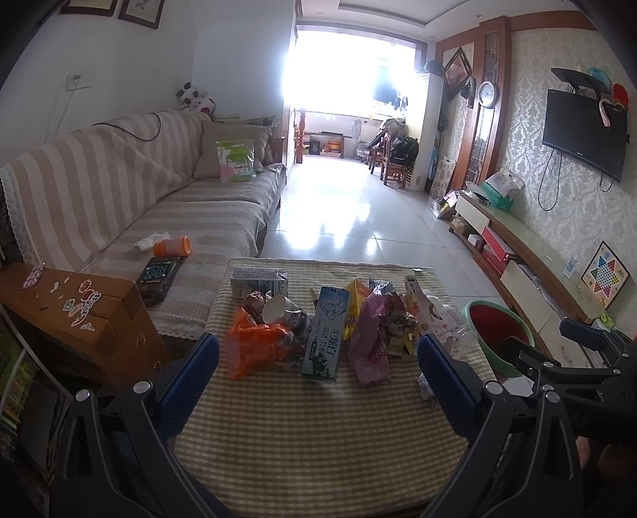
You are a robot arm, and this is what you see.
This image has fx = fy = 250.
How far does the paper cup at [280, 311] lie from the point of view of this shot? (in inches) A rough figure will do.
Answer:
14 in.
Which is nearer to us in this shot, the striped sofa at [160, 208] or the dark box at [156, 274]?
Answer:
The dark box.
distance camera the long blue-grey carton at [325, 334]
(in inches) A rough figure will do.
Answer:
14 in.
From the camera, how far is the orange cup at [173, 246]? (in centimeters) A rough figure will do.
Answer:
63 cm.
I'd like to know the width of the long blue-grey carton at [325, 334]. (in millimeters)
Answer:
47 mm.
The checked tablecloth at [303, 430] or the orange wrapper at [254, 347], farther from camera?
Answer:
The orange wrapper.
